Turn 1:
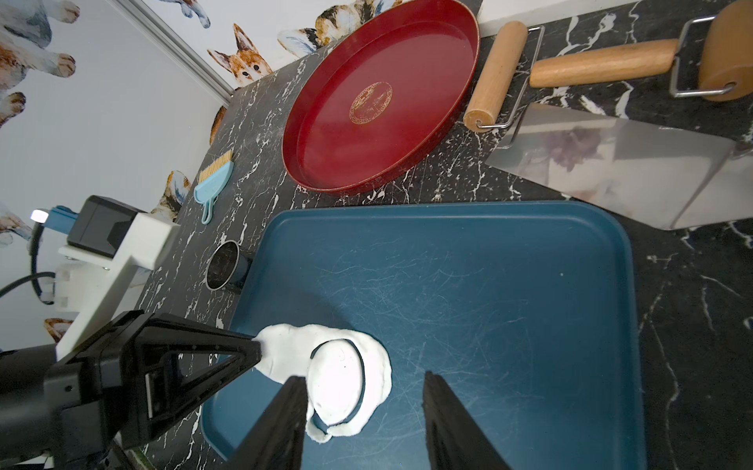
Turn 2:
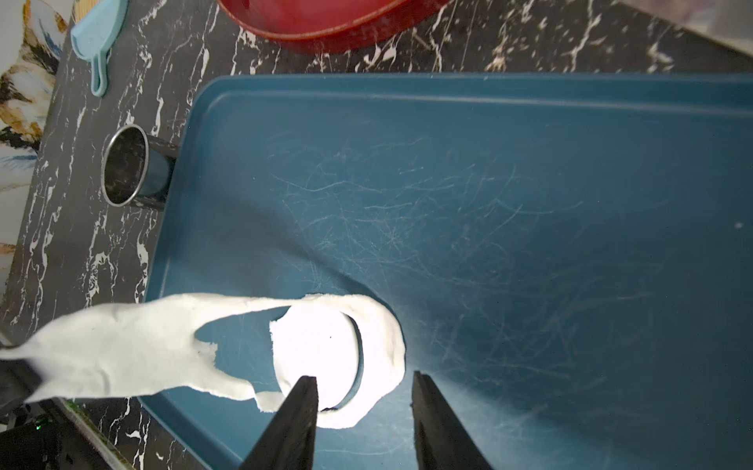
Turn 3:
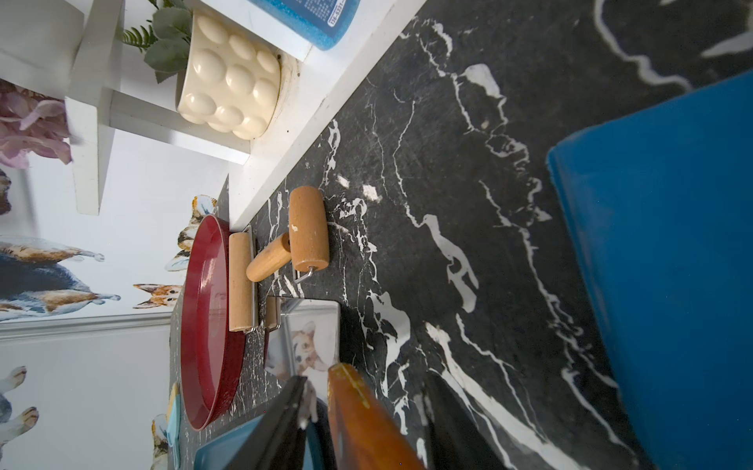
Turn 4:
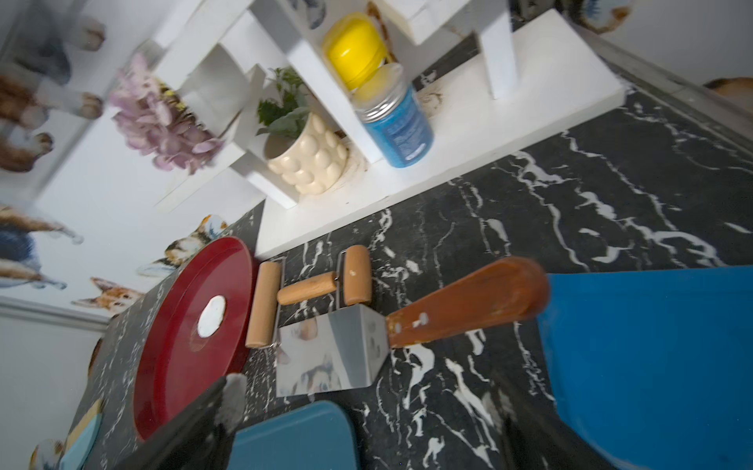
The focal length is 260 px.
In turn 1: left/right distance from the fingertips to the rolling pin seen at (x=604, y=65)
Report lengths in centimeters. 19.2 cm right.
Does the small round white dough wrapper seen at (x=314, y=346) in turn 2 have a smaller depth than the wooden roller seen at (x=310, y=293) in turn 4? Yes.
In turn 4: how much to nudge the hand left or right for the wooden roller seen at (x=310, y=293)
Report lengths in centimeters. 6.7 cm left.
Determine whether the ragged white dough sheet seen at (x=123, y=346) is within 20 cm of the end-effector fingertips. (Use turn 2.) Yes.
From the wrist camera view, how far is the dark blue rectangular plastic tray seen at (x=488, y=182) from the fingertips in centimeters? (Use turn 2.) 11.2 cm.
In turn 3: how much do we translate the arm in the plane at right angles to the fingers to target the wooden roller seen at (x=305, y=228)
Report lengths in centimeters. 4.6 cm left, 0.6 cm up.
